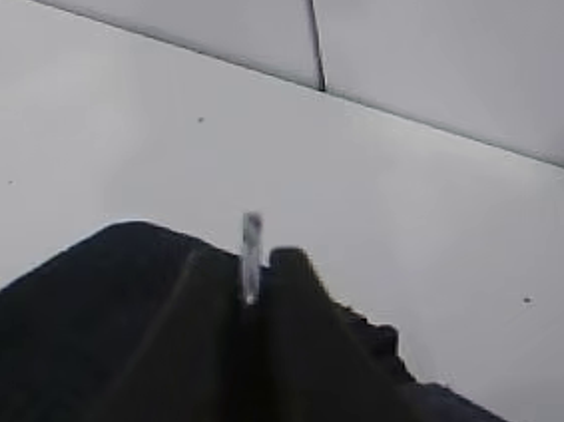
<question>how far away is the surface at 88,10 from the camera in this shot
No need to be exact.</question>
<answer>Looks like 53 centimetres.</answer>
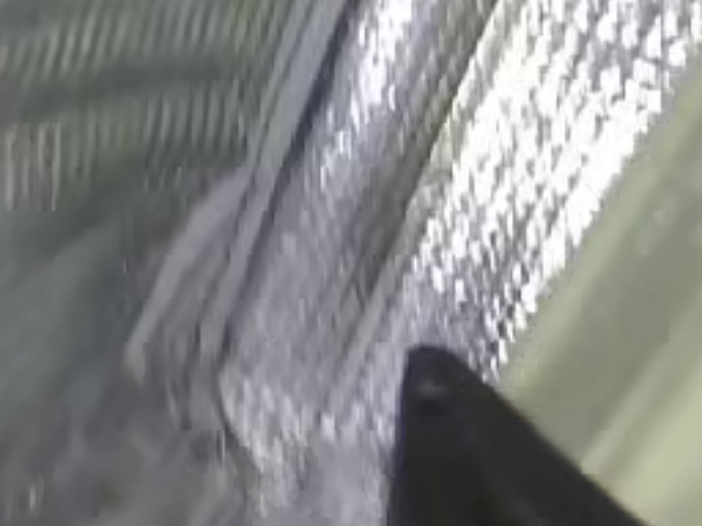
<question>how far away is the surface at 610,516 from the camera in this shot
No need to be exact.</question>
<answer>Looks like 9 centimetres.</answer>
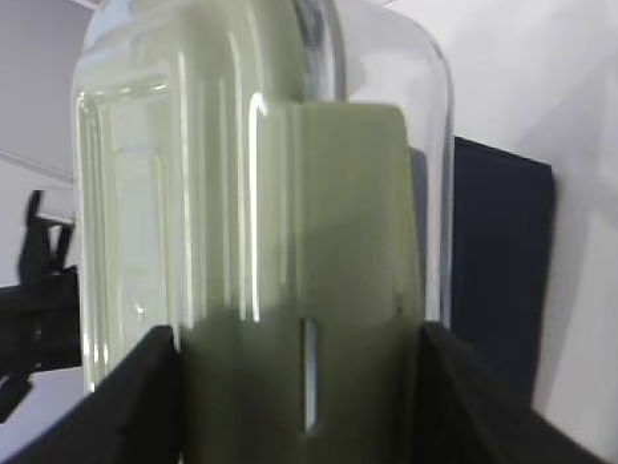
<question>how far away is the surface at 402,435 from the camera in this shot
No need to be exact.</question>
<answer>Looks like 11 centimetres.</answer>
